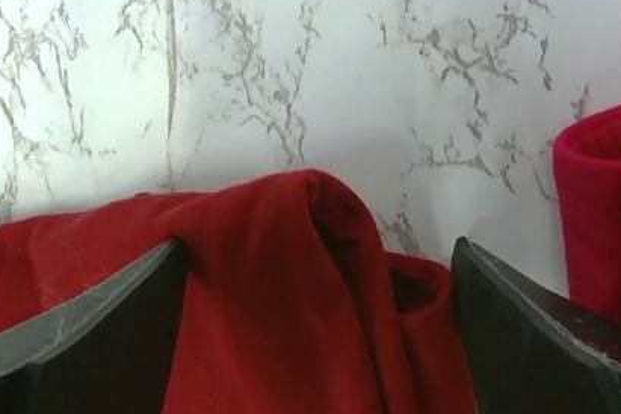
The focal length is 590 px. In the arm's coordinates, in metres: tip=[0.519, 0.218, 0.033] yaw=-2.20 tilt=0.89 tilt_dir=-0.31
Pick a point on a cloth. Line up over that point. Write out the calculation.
Cloth: pixel (319, 410)
Where the gripper would land: (317, 259)
Gap right in the image ≈ 0.002 m
Gap up in the image ≈ -0.035 m
Image right, in the arm's axes = (cos(yaw), sin(yaw)) = (cos(-2.20), sin(-2.20)) = (-0.589, -0.808)
Image up, in the arm's axes = (-sin(yaw), cos(yaw)) = (0.808, -0.589)
Move = gap right * image right + gap up * image up = 0.002 * (-0.589, -0.808) + (-0.035) * (0.808, -0.589) = (-0.029, 0.019) m
New position = tip + move = (0.519, 0.218) + (-0.029, 0.019) = (0.490, 0.237) m
Distance to move = sqrt((-0.029)^2 + 0.019^2) = 0.035 m
Lined up already (within 0.02 m)? 0.035 >= 0.02, so no
